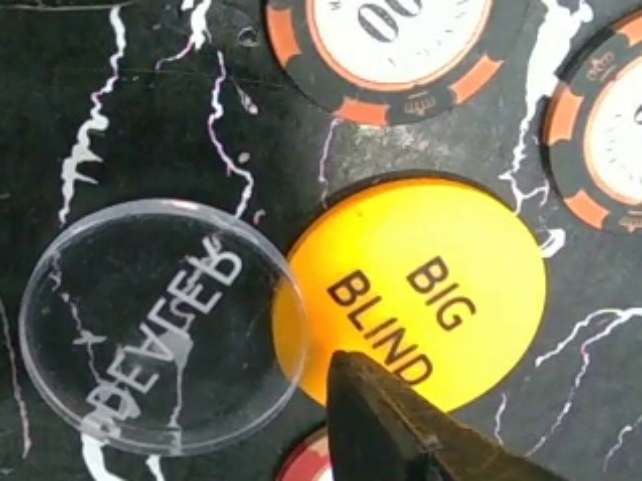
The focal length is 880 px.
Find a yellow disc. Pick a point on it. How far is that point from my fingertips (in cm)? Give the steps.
Where the fingertips would meet: pixel (150, 372), depth ≈ 14.9 cm
Yellow disc: pixel (417, 264), depth ≈ 15.1 cm
Forward = object depth - fingertip depth = 15.1 - 14.9 = 0.2 cm
Right of the fingertips ≈ 4.6 cm
Down from the fingertips ≈ -1.8 cm
Total distance = sqrt(forward^2 + right^2 + down^2) = sqrt(0.2^2 + 4.6^2 + (-1.8)^2) = 4.9 cm
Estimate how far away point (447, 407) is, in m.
0.165
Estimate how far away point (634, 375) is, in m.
0.169
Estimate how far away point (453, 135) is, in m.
0.144
